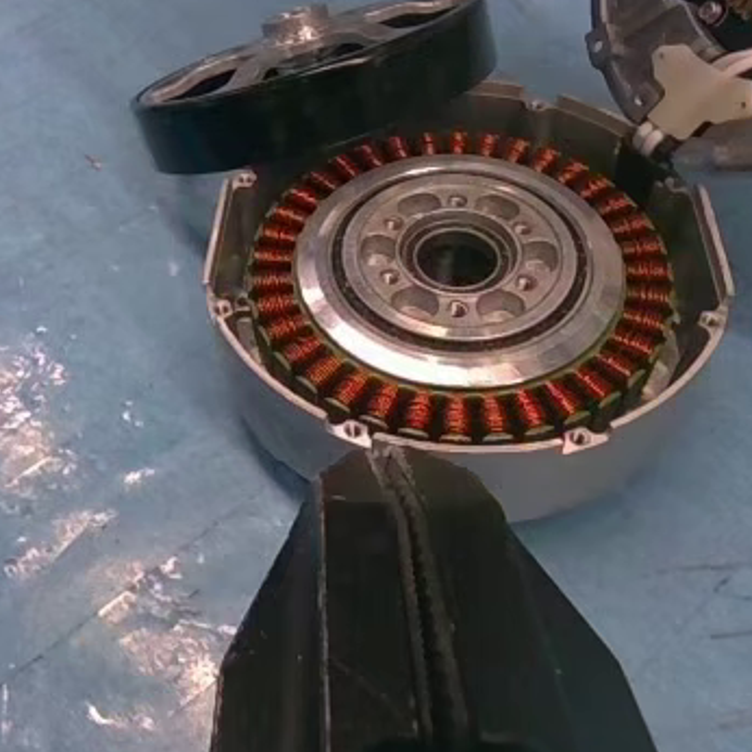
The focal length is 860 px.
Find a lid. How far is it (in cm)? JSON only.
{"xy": [329, 77], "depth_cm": 16.1}
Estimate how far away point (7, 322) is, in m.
0.197
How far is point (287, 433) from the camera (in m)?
0.150
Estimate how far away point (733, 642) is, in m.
0.143
